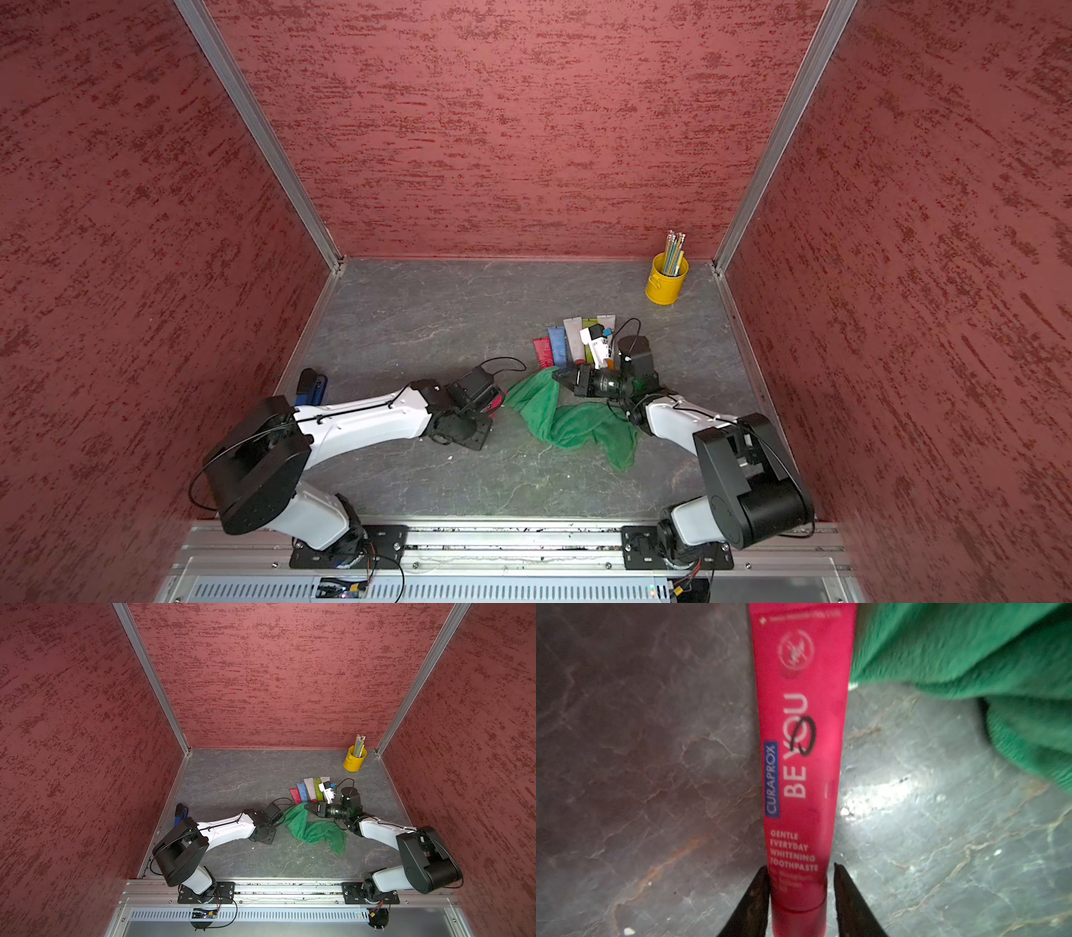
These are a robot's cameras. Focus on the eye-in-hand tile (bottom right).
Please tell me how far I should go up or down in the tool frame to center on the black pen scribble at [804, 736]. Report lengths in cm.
6.4 centimetres up
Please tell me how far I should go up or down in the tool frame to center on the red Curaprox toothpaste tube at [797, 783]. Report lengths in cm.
4.7 centimetres up
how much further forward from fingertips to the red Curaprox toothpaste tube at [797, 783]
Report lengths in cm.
0.6 centimetres
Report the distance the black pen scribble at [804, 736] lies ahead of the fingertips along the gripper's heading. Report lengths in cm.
1.1 centimetres
